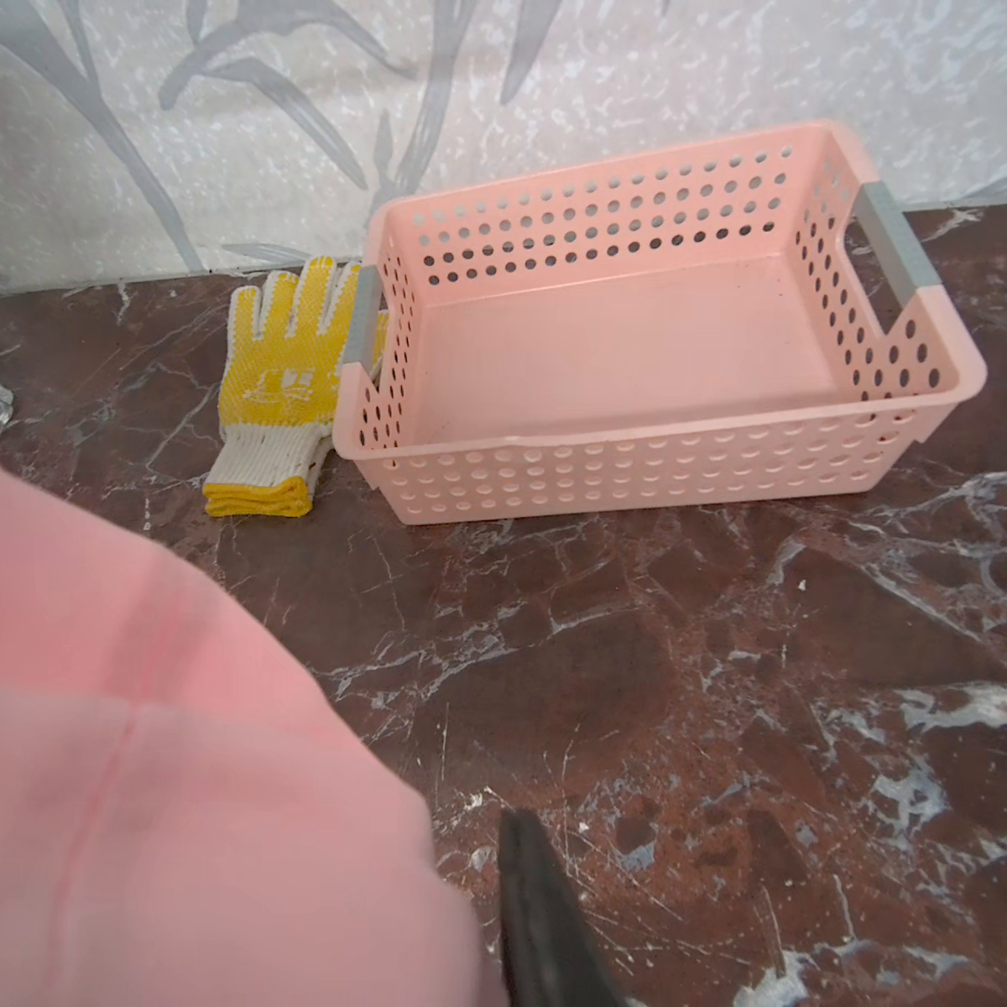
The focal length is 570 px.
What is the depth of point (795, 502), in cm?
31.6
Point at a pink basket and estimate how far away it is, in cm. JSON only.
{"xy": [642, 347], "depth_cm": 38.8}
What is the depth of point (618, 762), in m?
0.27
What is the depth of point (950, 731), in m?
0.25
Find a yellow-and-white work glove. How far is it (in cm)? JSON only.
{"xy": [289, 320], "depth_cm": 46.4}
